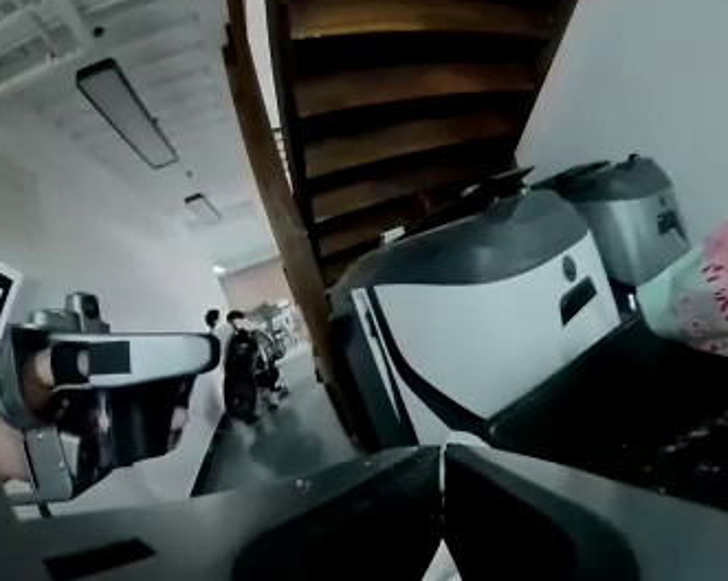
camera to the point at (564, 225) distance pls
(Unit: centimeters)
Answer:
57.9 centimeters
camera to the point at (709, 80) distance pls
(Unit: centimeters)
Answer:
64.9 centimeters
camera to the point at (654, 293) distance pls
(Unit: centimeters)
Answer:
29.9 centimeters
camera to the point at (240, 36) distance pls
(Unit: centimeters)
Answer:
126.0 centimeters
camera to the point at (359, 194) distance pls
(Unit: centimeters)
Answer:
165.1 centimeters
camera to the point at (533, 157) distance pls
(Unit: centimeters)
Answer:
159.8 centimeters
